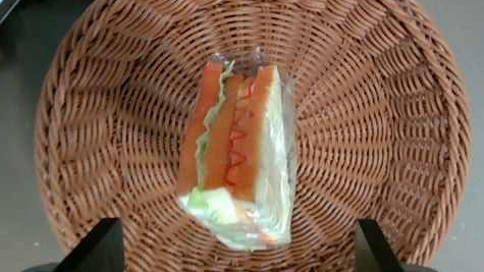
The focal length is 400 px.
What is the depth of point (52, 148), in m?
0.25
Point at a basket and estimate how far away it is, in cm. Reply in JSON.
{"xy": [371, 54], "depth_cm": 30.0}
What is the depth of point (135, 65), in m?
0.29
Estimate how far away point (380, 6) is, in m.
0.26
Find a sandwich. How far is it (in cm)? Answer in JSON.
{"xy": [239, 157], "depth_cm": 20.0}
